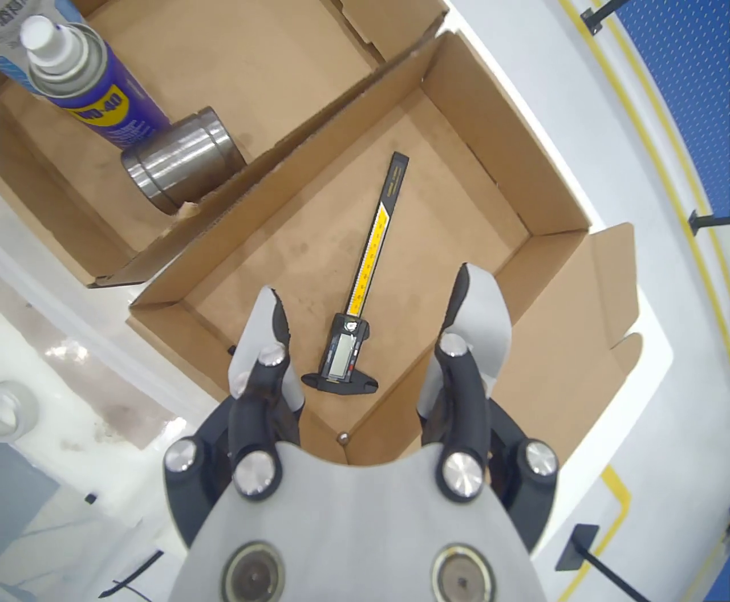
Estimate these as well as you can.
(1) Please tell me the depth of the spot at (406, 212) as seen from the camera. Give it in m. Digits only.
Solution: 0.268
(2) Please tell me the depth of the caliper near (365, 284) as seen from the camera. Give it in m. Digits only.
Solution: 0.255
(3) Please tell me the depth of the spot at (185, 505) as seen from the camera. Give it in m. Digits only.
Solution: 0.059
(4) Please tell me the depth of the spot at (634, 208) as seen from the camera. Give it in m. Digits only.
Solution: 1.503
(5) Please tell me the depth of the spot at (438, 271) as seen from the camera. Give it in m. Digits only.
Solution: 0.280
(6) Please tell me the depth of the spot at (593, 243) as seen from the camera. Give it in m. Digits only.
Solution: 0.250
